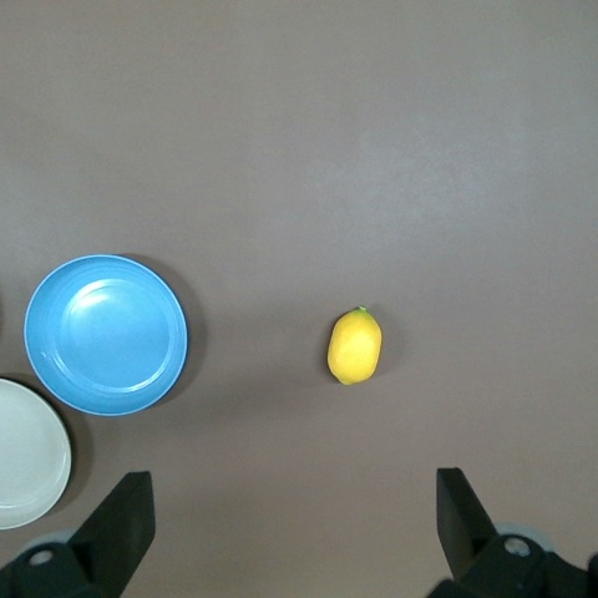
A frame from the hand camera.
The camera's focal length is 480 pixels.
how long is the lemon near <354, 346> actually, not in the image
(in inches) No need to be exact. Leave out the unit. 4
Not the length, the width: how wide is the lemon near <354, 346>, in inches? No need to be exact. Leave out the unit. 2
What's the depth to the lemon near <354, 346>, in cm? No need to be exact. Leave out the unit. 53
